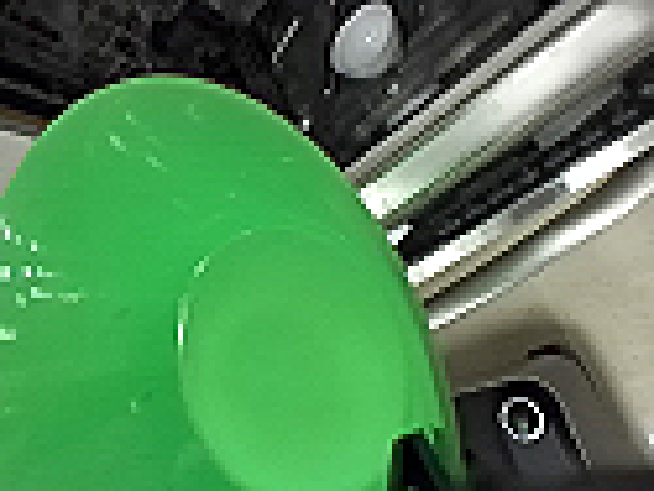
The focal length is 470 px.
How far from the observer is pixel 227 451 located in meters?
0.190

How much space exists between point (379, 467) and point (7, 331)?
0.155 meters

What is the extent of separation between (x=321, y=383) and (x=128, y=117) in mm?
113

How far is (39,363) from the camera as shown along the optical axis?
0.193 meters

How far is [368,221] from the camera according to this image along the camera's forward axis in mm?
113

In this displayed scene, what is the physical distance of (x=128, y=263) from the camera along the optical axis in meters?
0.193

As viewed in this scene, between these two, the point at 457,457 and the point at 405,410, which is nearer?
the point at 457,457

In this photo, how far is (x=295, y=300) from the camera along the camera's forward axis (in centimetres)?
17.6

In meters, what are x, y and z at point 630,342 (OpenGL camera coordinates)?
(0.531, -0.170, -0.797)

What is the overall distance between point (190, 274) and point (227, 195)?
48mm

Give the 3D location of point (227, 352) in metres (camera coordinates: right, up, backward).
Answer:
(-0.040, -0.044, -0.194)

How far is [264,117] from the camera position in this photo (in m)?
0.134

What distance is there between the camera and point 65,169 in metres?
0.178

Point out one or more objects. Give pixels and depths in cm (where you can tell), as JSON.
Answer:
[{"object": "dark rack", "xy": [248, 49]}, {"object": "green bowl", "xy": [206, 295], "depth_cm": 20.0}]

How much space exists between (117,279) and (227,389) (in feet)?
0.205

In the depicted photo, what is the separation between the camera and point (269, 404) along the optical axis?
182 millimetres

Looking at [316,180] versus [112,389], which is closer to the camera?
[316,180]

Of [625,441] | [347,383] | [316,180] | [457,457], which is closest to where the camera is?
[457,457]
